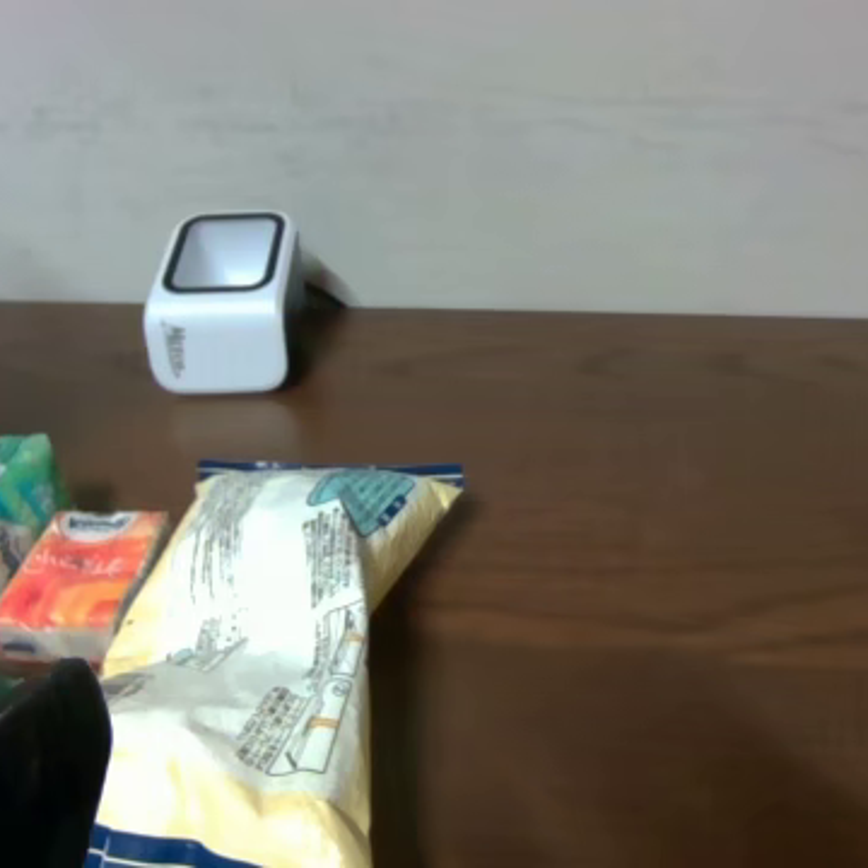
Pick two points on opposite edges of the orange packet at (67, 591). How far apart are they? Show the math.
True size ≈ 6.9 cm
Opposite edges: (33, 658), (107, 515)
Apparent size = √((107 - 33)² + (658 - 515)²) = 161 px
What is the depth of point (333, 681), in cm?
23.9
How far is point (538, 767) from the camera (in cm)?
27.3
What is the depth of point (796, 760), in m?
0.272
